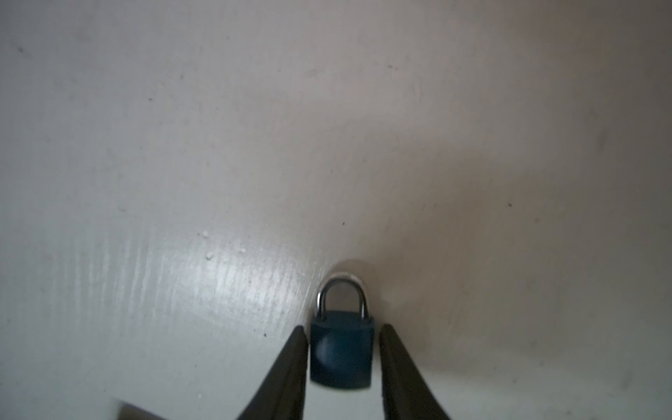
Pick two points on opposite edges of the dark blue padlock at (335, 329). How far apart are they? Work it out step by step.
Actual size ≈ 2.4 cm
Edge pixels: (310, 327), (374, 333)
Size in the image = √((374 − 310)² + (333 − 327)²) = 64 px
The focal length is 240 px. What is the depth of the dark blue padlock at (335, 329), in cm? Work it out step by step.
Depth = focal length × actual size ÷ size in the image = 240 × 2.4 ÷ 64 = 9.0 cm
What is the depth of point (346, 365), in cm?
8.5
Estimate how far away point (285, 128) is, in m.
0.087
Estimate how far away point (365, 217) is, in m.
0.091
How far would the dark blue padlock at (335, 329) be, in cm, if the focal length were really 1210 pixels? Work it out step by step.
Depth = focal length × actual size ÷ size in the image = 1210 × 2.4 ÷ 64 = 45.4 cm
